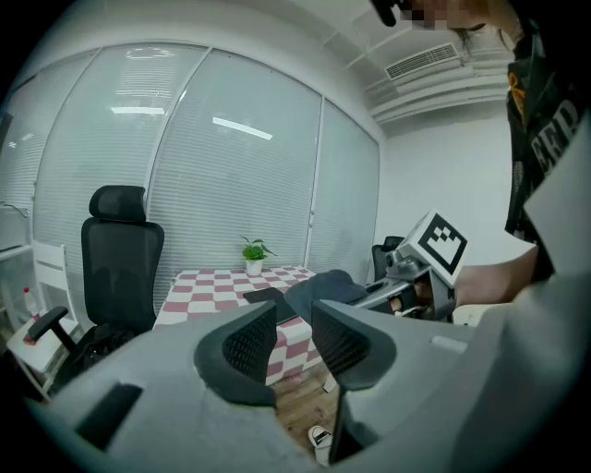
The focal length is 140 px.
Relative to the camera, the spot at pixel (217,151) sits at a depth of 69.3 cm.
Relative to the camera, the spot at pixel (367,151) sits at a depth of 150.9 cm.
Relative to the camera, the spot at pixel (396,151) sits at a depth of 157.8 cm.
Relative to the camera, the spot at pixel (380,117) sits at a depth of 149.6 cm.
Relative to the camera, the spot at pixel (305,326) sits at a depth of 38.6 cm.
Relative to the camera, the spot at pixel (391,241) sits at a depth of 134.0 cm.
